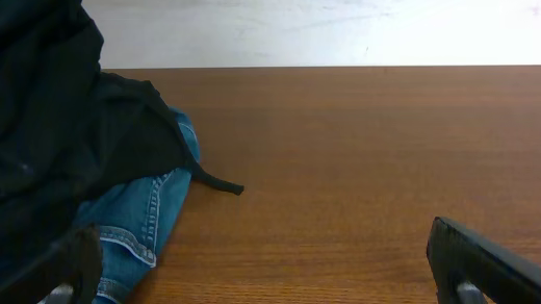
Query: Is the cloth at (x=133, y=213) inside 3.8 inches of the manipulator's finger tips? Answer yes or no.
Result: no
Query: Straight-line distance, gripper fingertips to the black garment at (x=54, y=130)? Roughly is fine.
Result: 7 inches
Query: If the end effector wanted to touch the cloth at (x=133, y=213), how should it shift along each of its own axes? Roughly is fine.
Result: 5 inches left, 5 inches down and 6 inches forward
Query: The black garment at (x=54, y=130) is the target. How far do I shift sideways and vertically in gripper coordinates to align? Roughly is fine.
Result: 5 inches left; 1 inch down
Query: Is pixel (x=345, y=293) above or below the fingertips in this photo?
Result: below
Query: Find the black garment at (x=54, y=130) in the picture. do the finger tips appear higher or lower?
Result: lower
